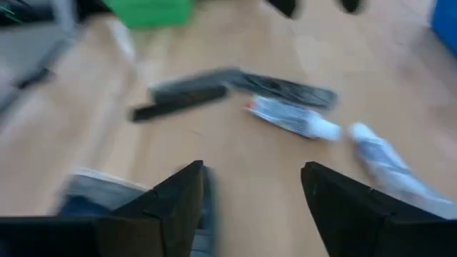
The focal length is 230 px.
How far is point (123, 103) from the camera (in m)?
0.31
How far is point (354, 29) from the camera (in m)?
0.34
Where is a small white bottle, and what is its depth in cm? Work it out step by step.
Pixel: (298, 120)
Edge pixels: (250, 102), (339, 134)
Apparent size = sqrt((339 - 250)^2 + (134 - 102)^2) = 95 px
Physical size: about 9.9 cm
Distance = focal length * physical size / apparent size = 230 * 9.9 / 95 = 24.0 cm
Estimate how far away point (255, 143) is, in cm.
23.8
